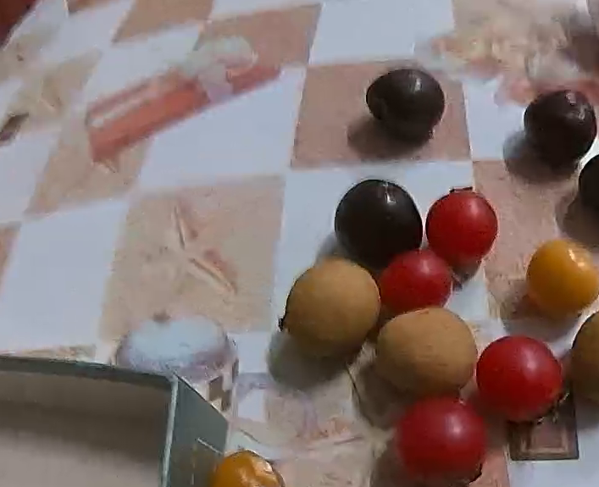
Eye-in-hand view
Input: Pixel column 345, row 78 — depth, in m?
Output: Estimated at 0.221 m.
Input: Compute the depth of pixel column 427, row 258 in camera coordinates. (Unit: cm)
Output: That's 14.1 cm.
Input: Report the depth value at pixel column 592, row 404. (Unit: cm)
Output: Pixel column 592, row 404 sits about 12.2 cm away.
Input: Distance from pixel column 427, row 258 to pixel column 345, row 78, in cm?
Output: My estimate is 11.2 cm.
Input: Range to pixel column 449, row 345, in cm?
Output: About 12.2 cm.
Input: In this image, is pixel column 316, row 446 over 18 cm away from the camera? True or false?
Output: False
